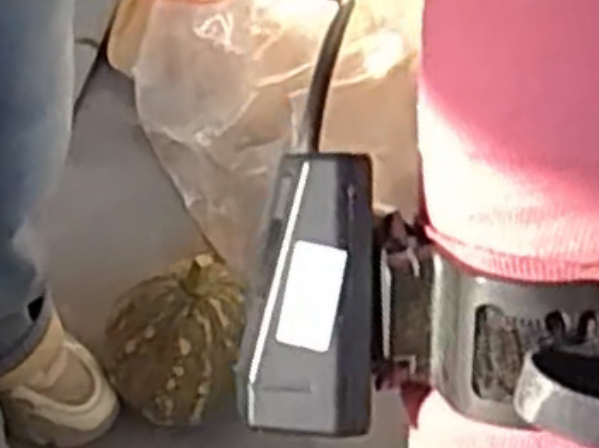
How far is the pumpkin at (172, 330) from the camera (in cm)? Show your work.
Edge pixels: (190, 257), (189, 428)
Actual size ~ 15.7 cm
Size in pixels = sqrt((190 - 189)**2 + (428 - 257)**2) = 171 px
Focal length ~ 1130 px
Distance from the camera = focal length * actual size / size in pixels = 1130 * 15.7 / 171 = 103.7 cm
